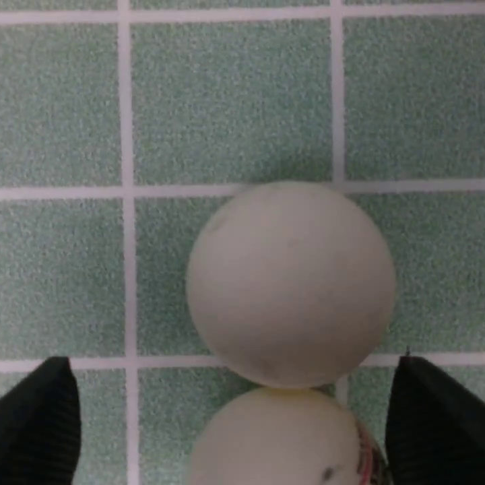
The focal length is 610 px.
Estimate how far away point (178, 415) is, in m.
0.139
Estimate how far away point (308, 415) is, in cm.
11.0
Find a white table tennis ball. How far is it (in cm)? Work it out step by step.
Pixel: (290, 288)
Edges: (217, 211), (364, 358)
Size in the image = √((364 - 217)² + (358 - 211)²) = 208 px
Physical size ≈ 3.8 cm
Distance = focal length × physical size / size in the image = 610 × 3.8 / 208 = 11.1 cm
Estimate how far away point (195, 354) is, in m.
0.138
